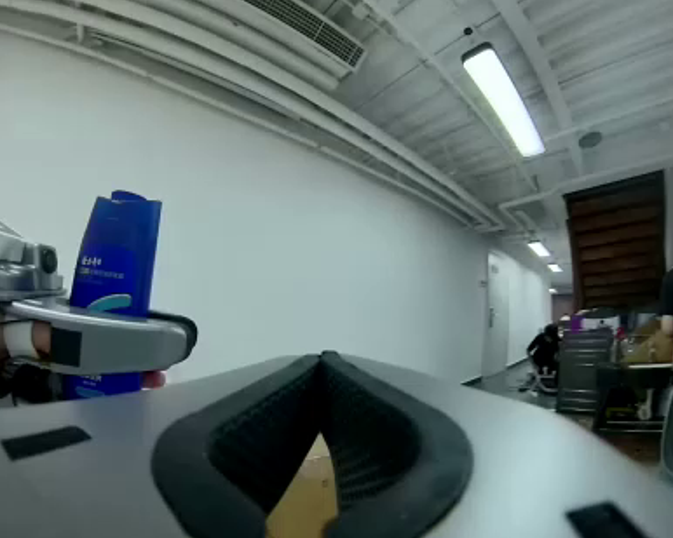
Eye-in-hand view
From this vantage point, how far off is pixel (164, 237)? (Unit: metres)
1.45 metres
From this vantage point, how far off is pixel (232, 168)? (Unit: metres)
1.70 metres
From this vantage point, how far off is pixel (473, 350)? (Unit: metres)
3.54 metres
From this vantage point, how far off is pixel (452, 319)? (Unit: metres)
3.24 metres
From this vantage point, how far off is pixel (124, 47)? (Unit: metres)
1.11 metres
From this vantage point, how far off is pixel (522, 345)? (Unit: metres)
4.68 metres
